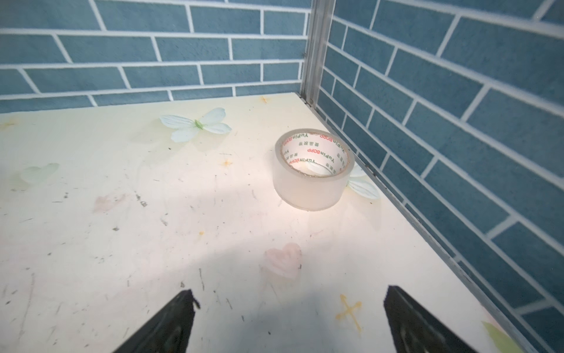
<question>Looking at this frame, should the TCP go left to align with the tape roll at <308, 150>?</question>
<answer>No</answer>
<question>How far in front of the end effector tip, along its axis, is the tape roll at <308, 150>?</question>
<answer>Approximately 0.206 m</answer>
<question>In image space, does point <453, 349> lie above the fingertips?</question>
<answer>No</answer>
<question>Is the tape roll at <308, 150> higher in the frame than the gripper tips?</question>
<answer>Yes</answer>
